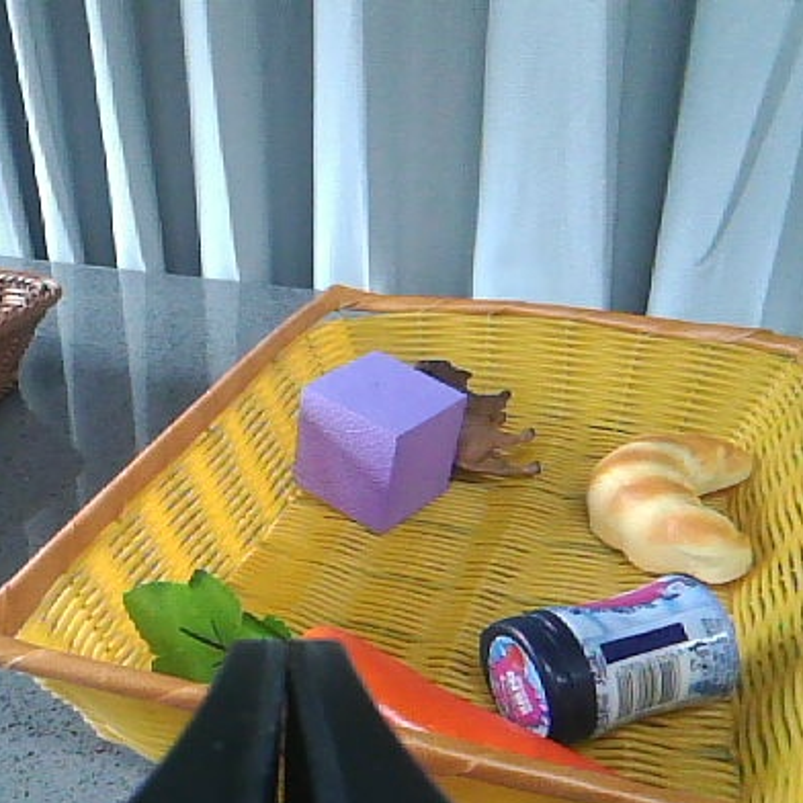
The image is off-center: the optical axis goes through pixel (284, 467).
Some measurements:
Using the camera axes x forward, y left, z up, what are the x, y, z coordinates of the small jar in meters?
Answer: [0.349, -0.102, -0.070]
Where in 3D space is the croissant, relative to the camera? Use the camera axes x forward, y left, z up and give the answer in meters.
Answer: [0.455, -0.164, -0.020]
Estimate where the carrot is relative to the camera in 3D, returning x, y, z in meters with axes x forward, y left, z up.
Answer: [0.336, -0.042, -0.078]
